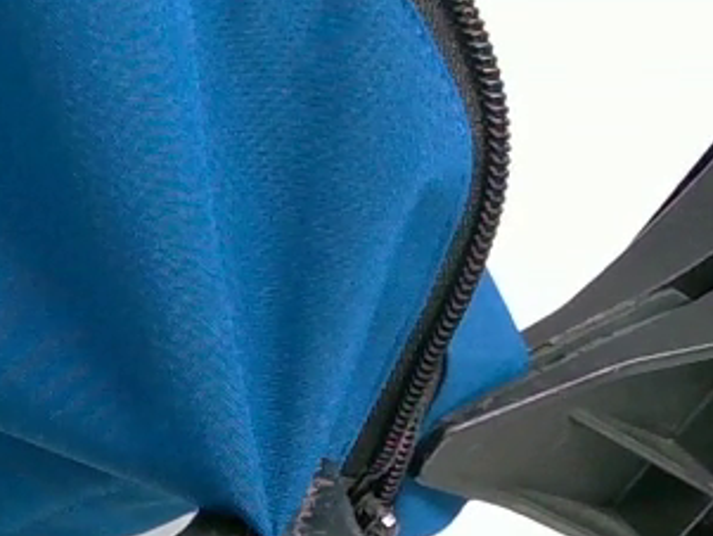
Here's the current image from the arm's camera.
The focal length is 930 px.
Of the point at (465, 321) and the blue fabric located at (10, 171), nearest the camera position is the blue fabric located at (10, 171).
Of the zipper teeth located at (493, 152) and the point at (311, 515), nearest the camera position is the point at (311, 515).
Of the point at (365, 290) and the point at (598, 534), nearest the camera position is the point at (365, 290).
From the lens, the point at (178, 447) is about 10.8 cm away.
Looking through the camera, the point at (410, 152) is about 12.6 cm away.
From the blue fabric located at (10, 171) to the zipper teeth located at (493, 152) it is 6.5 cm.
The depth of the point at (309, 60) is 12.4 cm.
